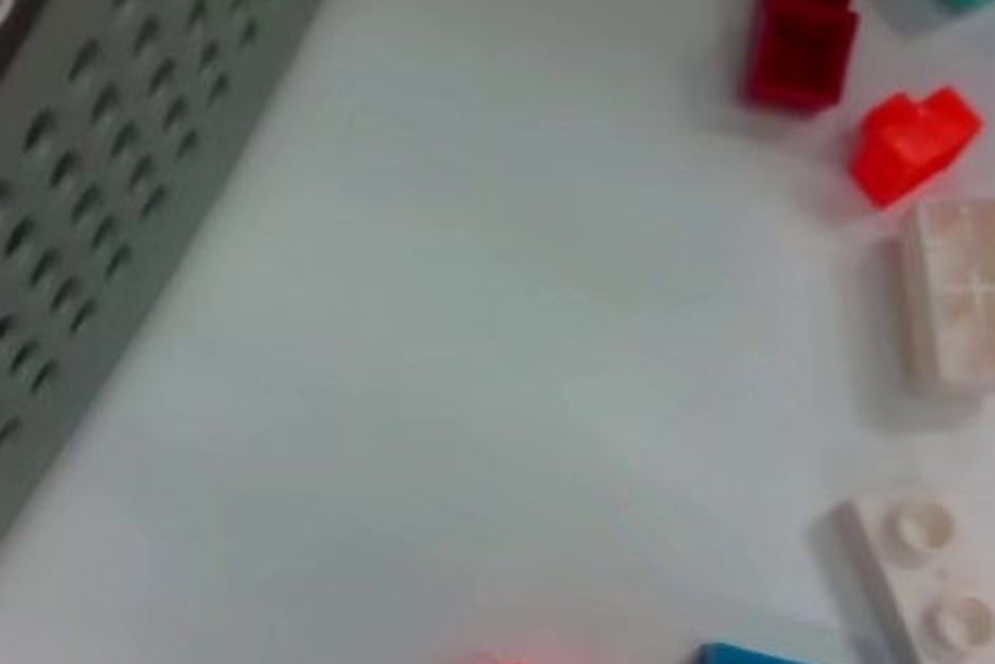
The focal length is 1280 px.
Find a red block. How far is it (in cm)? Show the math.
Pixel: (914, 143)
Edges: (886, 101), (933, 172)
Size in the image = sqrt((933 - 886)^2 + (172 - 101)^2) = 85 px
Actual size: about 1.5 cm
Distance from the camera = focal length * actual size / size in the image = 1280 * 1.5 / 85 = 22.6 cm
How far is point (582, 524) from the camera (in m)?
0.216
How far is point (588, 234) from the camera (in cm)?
22.8
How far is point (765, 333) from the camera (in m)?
0.223
